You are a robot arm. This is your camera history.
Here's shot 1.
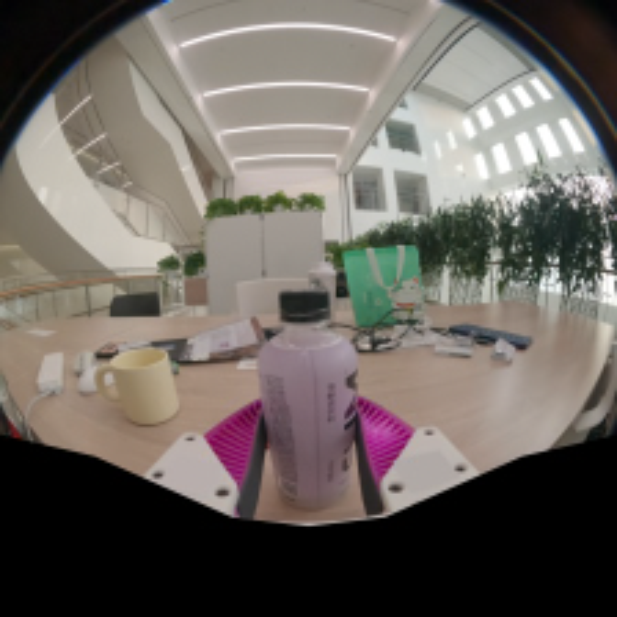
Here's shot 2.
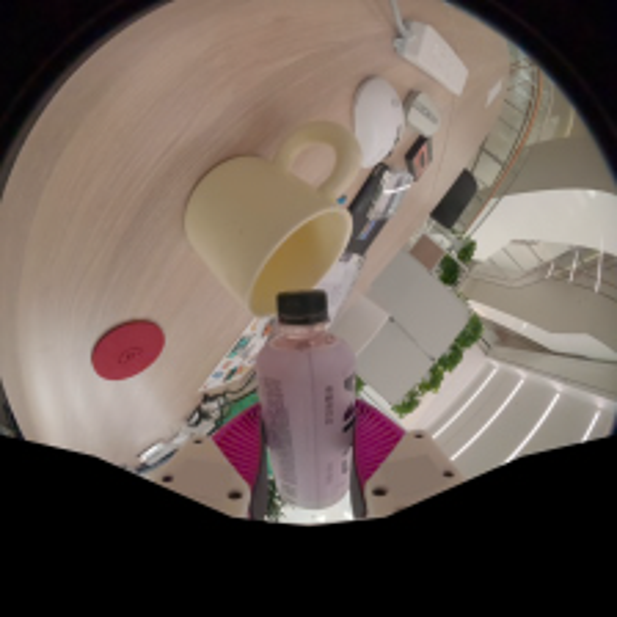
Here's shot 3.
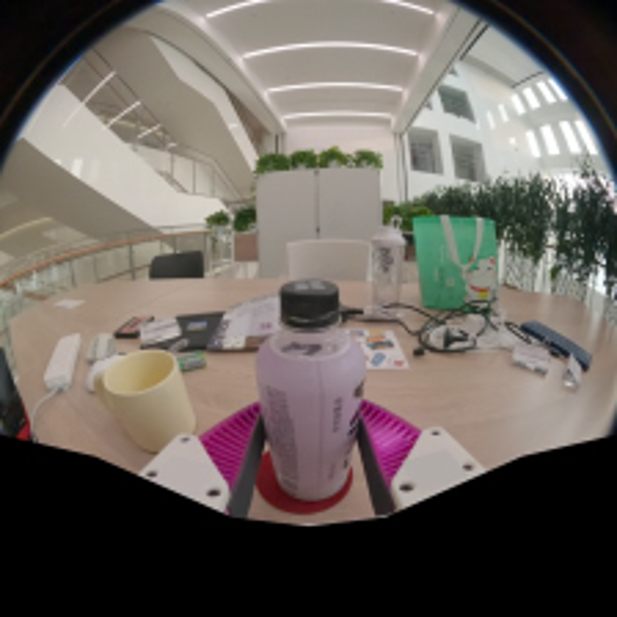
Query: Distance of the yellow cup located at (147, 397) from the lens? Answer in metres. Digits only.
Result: 0.17
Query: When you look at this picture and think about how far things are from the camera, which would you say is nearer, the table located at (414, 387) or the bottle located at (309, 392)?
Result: bottle
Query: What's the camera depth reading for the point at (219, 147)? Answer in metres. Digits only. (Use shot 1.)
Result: 5.49
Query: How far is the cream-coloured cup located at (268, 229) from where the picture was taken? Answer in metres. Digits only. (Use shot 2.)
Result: 0.12
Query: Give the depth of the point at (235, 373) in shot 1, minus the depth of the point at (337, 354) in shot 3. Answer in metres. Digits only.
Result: 0.33
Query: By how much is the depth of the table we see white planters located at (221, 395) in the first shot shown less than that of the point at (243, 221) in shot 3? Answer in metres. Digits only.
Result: 2.75
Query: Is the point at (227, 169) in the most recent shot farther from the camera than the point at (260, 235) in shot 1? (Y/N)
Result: Y.
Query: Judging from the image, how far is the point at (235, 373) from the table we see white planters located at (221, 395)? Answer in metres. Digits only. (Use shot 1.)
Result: 0.09
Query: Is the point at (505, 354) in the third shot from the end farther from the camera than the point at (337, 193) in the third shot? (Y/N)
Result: N.
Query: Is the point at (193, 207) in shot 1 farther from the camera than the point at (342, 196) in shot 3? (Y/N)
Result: Y.
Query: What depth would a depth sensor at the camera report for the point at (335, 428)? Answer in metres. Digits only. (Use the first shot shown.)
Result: 0.11
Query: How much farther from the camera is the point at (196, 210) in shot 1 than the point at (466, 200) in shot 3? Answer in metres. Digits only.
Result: 2.58
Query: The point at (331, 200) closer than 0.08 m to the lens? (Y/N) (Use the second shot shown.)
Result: N.
